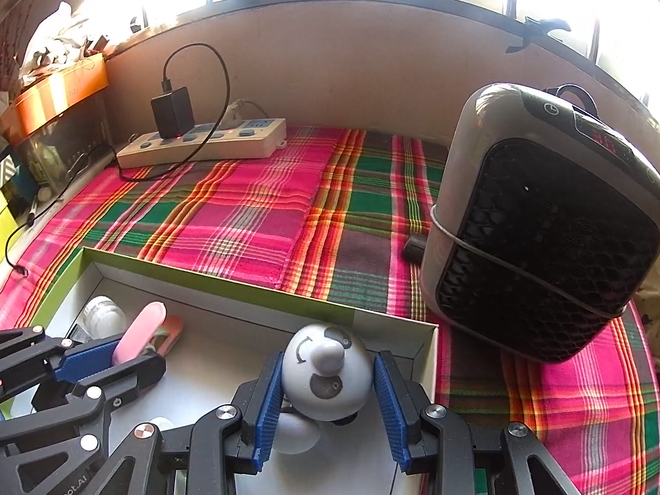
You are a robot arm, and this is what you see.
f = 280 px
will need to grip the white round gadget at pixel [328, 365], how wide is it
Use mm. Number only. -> 36
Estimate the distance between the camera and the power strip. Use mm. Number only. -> 268
